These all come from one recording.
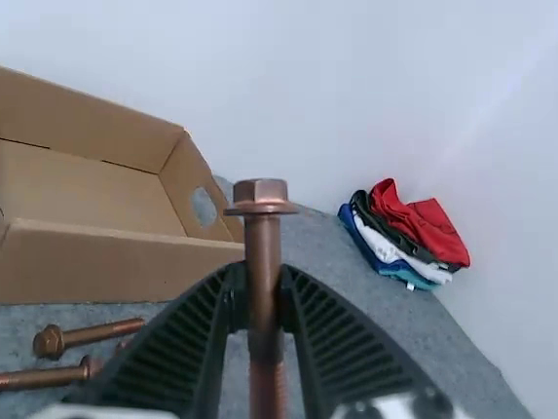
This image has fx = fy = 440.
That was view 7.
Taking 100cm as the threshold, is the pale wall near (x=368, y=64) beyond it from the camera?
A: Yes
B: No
B

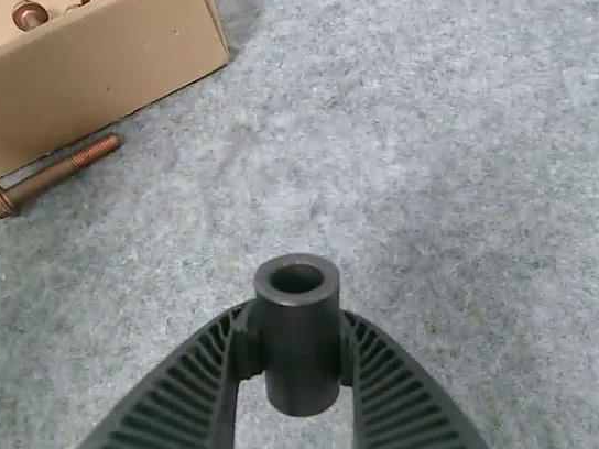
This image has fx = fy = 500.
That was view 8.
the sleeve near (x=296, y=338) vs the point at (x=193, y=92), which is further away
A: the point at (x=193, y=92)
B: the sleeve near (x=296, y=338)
A

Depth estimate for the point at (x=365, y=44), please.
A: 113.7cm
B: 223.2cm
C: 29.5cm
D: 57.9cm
C

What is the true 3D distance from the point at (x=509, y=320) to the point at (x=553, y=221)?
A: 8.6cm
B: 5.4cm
B

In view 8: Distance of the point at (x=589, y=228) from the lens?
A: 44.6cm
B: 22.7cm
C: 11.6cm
B

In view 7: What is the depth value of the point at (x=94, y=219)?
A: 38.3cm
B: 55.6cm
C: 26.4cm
A

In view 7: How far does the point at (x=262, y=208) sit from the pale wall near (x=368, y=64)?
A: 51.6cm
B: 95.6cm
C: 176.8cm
A

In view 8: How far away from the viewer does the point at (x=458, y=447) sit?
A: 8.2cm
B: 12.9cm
A

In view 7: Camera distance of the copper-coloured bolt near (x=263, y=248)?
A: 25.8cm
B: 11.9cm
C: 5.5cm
B

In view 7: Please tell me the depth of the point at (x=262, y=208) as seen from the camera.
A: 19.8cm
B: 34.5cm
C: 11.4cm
C

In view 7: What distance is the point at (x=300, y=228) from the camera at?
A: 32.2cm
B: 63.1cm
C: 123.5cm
B

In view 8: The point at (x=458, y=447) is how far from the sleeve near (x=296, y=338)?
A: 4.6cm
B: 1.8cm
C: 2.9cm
A

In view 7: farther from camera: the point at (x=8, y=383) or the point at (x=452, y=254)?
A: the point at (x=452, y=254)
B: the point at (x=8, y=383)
A

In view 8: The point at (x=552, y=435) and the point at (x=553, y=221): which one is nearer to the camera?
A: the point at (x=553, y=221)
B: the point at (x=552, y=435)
B

